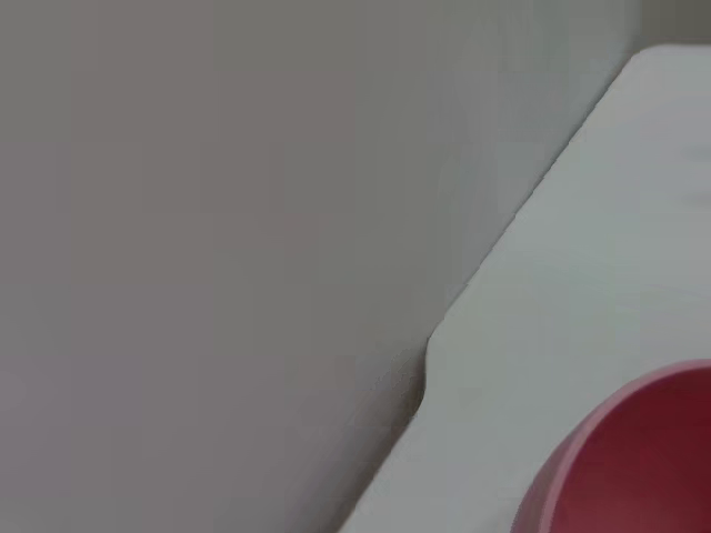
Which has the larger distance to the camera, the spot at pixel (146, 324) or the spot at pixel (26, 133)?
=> spot at pixel (146, 324)
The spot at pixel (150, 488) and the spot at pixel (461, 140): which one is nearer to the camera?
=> spot at pixel (150, 488)
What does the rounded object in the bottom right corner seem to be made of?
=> It looks like it is made of smooth plastic, though the photo is too soft to be certain.
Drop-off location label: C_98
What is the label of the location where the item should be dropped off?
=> C_98
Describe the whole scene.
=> A plain grey surface fills the left side of the photo, and a white surface with an uneven edge runs diagonally along the right. A round, hollow pink-red object, possibly a cup or bowl, is partly visible in the bottom right corner.
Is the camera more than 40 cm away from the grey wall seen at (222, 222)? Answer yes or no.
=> no
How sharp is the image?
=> Soft and a bit blurry
